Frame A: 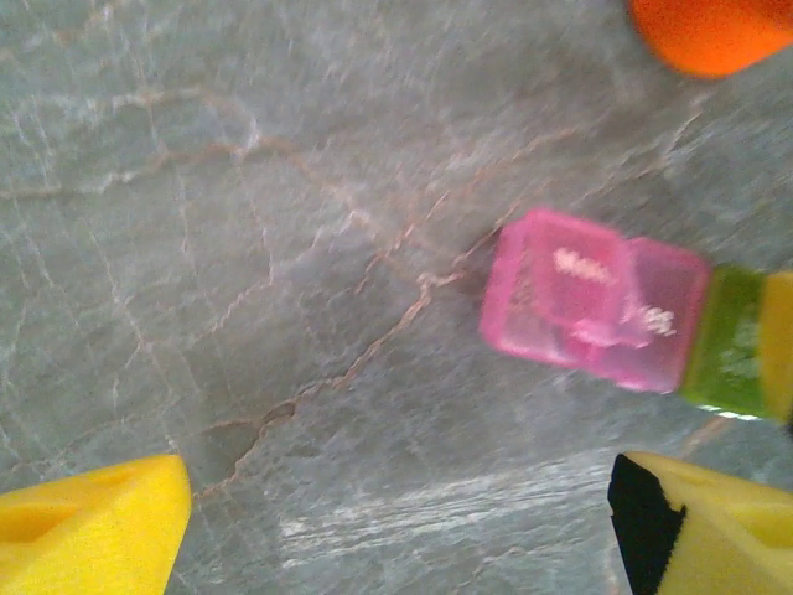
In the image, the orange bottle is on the right.
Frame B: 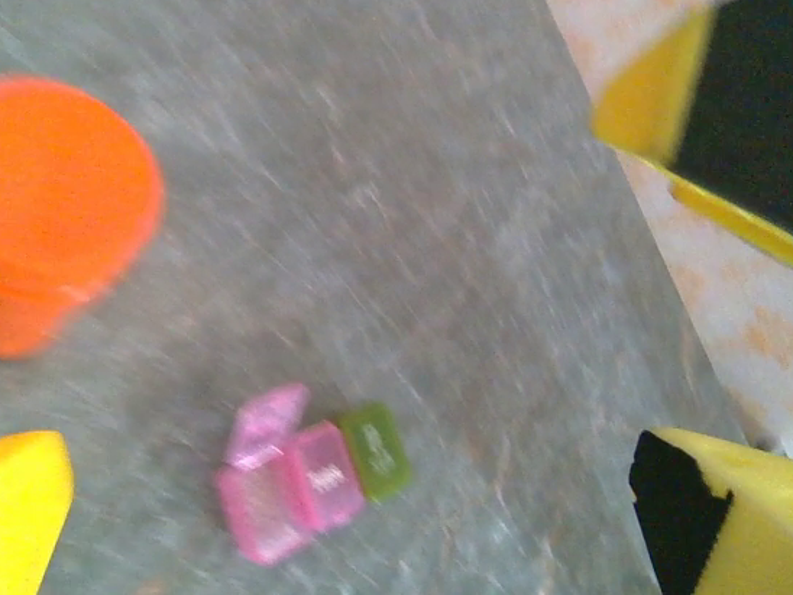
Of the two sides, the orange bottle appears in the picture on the left.
